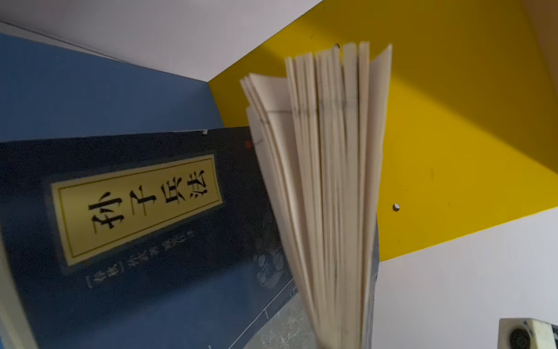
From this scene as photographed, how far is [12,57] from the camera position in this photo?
0.612 ft

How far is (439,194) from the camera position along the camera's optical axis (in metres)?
0.207

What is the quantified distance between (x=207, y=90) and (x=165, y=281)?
0.605 feet

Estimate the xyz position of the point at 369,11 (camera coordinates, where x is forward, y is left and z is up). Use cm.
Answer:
(22.5, -6.7, 11.1)

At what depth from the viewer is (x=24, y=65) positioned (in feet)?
0.618

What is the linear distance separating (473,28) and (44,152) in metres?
0.236

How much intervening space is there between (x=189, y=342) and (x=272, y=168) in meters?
0.131

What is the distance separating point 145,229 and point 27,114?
81mm

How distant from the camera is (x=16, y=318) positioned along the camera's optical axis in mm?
116

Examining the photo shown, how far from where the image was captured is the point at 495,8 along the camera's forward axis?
183mm

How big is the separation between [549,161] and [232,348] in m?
0.226

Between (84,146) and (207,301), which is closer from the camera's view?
(84,146)

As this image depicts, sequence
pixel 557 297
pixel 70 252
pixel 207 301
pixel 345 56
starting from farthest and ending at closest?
pixel 557 297 → pixel 207 301 → pixel 70 252 → pixel 345 56

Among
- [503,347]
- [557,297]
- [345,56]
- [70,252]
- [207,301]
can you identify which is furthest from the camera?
[557,297]

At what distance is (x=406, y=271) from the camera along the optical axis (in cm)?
55.3

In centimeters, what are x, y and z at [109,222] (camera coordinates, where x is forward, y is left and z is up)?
(14.5, 6.9, -1.9)

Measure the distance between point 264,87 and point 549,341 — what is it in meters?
0.251

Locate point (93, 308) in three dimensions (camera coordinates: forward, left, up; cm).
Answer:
(13.3, 7.0, -4.9)

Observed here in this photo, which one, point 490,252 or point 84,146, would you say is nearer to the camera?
point 84,146

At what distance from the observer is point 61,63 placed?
0.673 ft

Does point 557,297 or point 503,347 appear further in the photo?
point 557,297

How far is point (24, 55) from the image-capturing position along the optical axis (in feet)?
0.628

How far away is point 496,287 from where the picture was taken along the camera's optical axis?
1.575ft
